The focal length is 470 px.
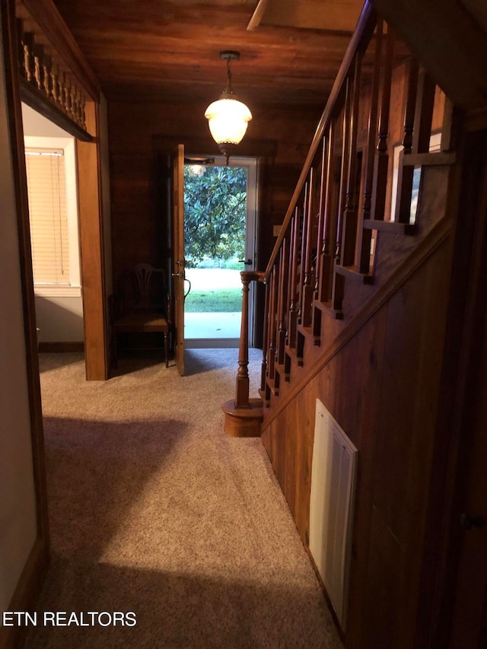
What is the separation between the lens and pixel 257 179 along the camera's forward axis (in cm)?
470

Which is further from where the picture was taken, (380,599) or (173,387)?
(173,387)

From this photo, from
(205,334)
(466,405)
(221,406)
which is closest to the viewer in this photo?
(466,405)

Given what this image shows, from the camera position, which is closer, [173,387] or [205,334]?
[173,387]

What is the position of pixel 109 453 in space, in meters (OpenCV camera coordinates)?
(-0.79, 0.76, 2.80)

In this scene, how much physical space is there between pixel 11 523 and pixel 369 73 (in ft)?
11.7

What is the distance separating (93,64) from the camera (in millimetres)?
3406

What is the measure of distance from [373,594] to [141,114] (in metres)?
4.26

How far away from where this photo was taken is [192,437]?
119 inches

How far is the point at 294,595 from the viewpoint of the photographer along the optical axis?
179 cm

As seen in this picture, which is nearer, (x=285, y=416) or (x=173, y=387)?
(x=285, y=416)

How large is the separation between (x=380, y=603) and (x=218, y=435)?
186cm

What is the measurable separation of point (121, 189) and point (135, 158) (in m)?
0.31

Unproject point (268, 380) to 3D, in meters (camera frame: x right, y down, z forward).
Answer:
(0.15, 0.33, 2.79)

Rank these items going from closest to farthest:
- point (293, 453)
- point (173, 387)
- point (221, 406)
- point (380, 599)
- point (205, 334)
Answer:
point (380, 599)
point (293, 453)
point (221, 406)
point (173, 387)
point (205, 334)

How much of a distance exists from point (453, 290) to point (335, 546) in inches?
42.4

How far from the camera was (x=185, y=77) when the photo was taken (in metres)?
3.71

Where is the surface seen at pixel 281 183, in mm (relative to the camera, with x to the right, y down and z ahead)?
(372, -1391, 4691)

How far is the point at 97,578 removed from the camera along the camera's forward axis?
1828 mm

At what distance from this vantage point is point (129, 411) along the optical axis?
341 centimetres

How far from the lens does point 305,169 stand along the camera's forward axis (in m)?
2.04

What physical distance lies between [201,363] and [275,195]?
1.82 m

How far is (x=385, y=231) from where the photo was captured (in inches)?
49.9
